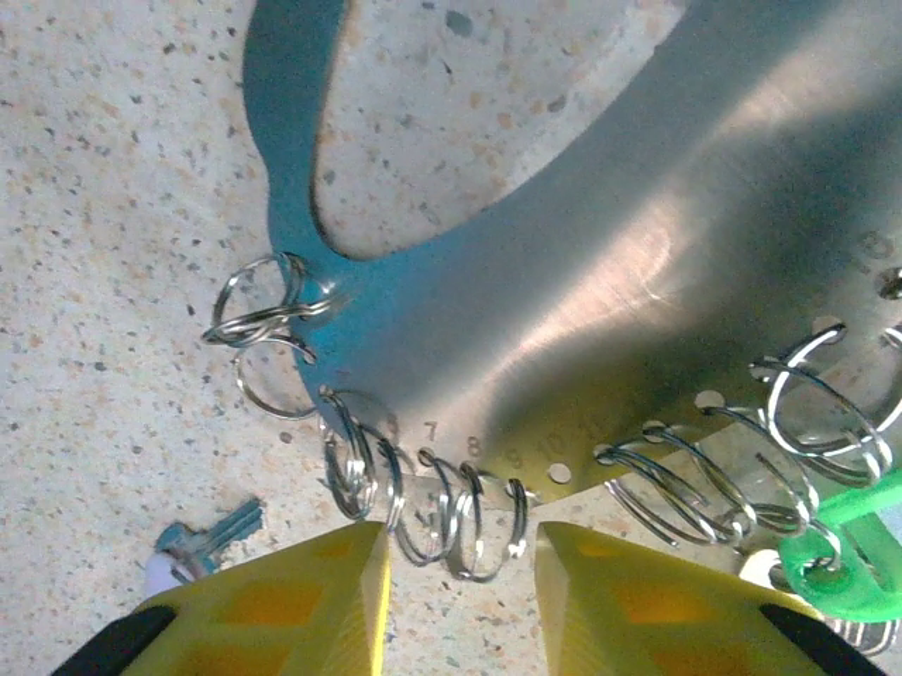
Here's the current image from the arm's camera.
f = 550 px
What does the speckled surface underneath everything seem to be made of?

It looks like terrazzo or a similar speckled stone.

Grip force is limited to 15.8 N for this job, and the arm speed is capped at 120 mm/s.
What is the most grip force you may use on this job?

I may use at most 15.8 N of grip force.

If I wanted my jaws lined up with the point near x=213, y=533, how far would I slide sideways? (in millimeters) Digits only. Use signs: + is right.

-70

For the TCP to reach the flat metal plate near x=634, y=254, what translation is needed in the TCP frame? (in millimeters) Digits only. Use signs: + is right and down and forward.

(29, -45, 22)

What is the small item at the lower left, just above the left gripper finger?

A key, partly hidden

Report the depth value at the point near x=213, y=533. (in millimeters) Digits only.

156

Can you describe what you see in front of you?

A shiny metal plate with numbered holes along its edge lies on a pale speckled surface, with wire split rings hanging from many of the holes. A bright green item is attached near the lower right, and a key-like object is at the lower left. My two yellow gripper fingers reach in from the bottom.

